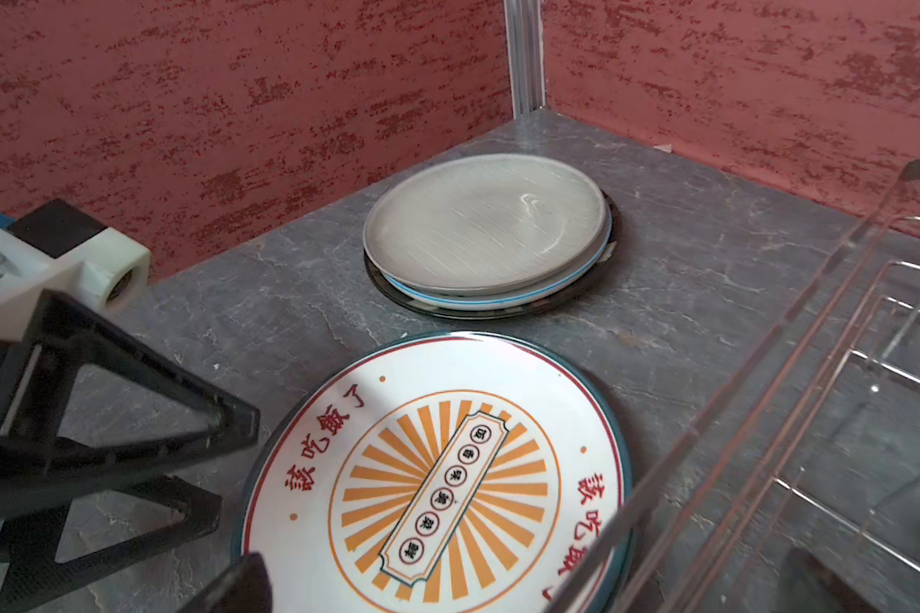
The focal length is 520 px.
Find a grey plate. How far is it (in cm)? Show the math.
Location: (484, 222)
Endpoints: (364, 246), (604, 203)
Size in pixels = √((604 - 364)² + (246 - 203)²) = 244 px
Real size ≈ 20.3 cm
Distance = focal length × real size / size in pixels = 520 × 20.3 / 244 = 43.3 cm
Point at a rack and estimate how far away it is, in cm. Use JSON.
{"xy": [826, 446], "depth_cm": 29.8}
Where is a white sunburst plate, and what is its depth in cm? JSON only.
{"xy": [484, 522], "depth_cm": 26.3}
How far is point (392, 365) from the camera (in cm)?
33.6
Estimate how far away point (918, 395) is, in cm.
31.8
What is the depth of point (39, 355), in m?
0.17
